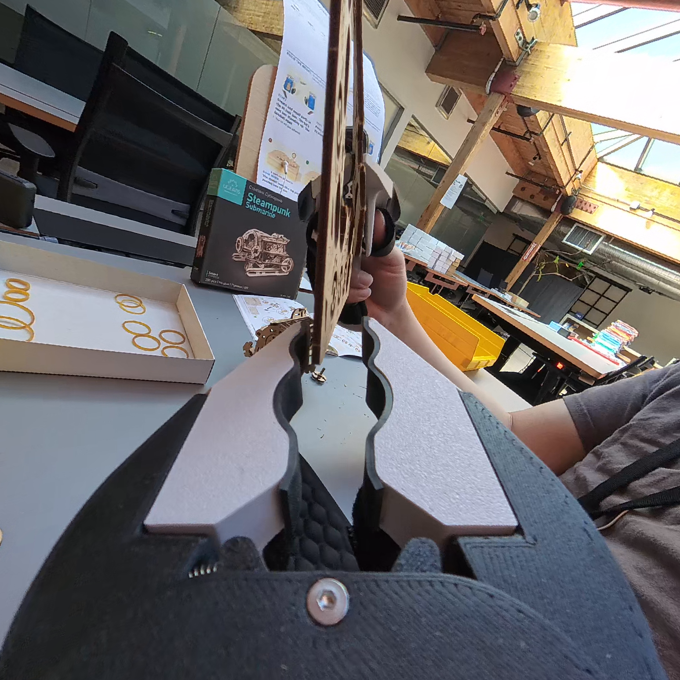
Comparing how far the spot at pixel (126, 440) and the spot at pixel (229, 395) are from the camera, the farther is the spot at pixel (126, 440).
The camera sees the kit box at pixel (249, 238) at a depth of 59 centimeters.
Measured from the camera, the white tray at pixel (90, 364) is 29 centimeters away.
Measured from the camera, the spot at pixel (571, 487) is 34 centimeters away.
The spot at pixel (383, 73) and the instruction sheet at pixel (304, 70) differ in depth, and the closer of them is the instruction sheet at pixel (304, 70).
